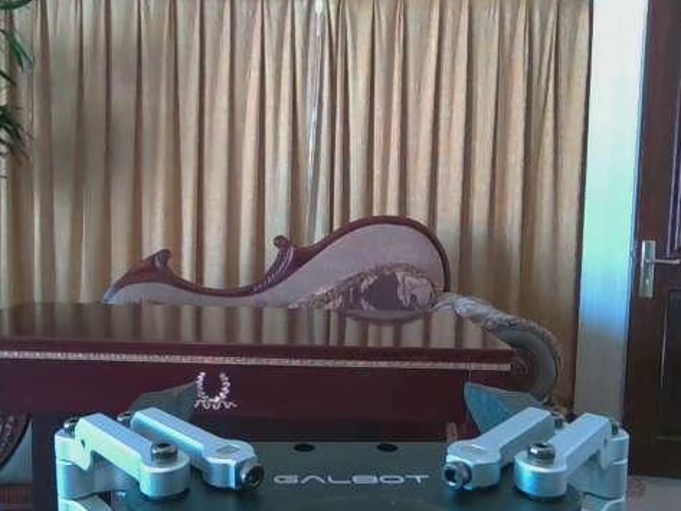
### For the surface at (97, 347) and the surface at (531, 271), whose distance to the camera is larger?
the surface at (531, 271)

### Distance, the surface at (36, 38) to the surface at (531, 271) (metres)?
approximately 3.13m

### Is the gap between the camera and the surface at (648, 136) smaller than 1m?
no

